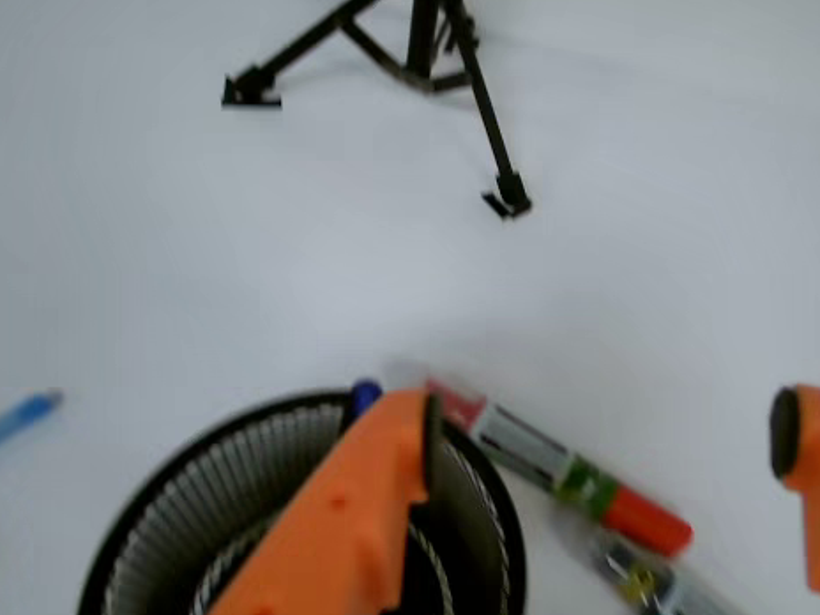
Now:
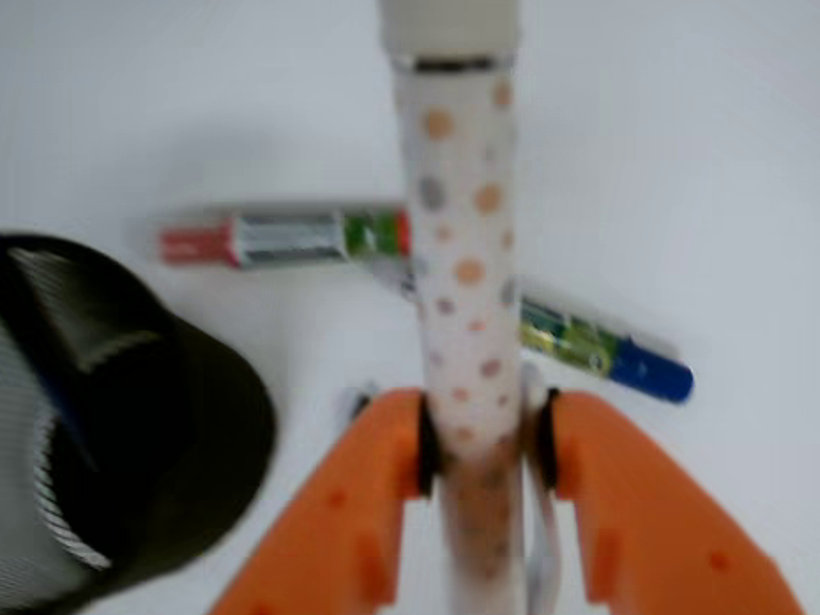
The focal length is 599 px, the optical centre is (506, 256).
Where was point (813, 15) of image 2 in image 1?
out of view
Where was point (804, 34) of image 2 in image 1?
out of view
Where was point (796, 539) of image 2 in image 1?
out of view
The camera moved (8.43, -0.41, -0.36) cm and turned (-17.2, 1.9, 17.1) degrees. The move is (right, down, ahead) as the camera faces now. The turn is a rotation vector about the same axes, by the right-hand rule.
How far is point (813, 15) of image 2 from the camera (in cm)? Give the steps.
In image 1: out of view, so can't triangulate
Depth ≈ 35.1 cm
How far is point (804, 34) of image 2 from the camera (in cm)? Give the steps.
In image 1: out of view, so can't triangulate
Depth ≈ 34.6 cm
